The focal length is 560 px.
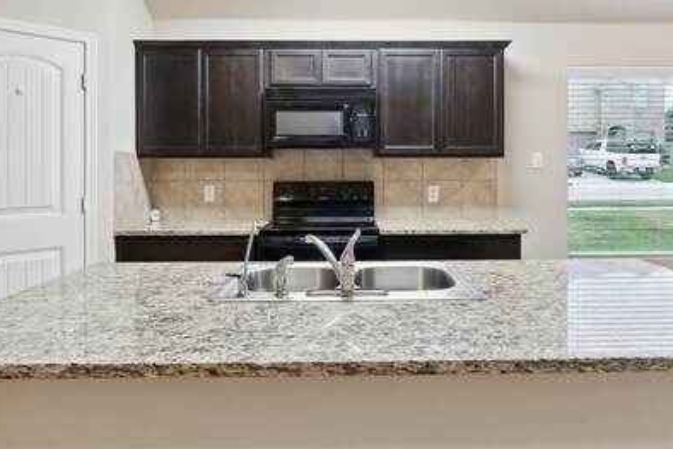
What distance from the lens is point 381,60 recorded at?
143 inches

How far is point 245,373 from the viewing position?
115 cm

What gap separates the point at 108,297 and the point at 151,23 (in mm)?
2804

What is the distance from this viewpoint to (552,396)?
1325 mm

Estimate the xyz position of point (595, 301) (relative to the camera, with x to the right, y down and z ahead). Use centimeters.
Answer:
(74, 22, 159)

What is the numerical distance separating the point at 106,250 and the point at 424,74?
2.26 m

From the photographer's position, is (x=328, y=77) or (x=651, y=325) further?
(x=328, y=77)

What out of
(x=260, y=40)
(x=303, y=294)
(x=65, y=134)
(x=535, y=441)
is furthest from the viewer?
(x=260, y=40)

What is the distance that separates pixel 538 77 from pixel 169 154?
2.63 meters

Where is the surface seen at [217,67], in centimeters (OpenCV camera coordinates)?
(-78, -104, 366)

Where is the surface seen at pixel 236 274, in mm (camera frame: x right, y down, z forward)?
(-349, 168, 2021)

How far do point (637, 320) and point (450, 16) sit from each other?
2.99 m

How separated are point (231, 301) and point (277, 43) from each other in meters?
2.42

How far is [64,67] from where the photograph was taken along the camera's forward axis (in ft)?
10.4

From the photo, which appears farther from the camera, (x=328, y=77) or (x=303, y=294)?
(x=328, y=77)

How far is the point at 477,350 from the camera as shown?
3.91 feet

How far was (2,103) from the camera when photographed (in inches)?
118

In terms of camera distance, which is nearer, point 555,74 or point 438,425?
point 438,425

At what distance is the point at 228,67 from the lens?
12.0 feet

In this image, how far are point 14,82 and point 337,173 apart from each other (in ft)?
6.64

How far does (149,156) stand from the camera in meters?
3.74

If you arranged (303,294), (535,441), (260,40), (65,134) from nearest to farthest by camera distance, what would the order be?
(535,441)
(303,294)
(65,134)
(260,40)

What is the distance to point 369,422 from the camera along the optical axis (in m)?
1.34
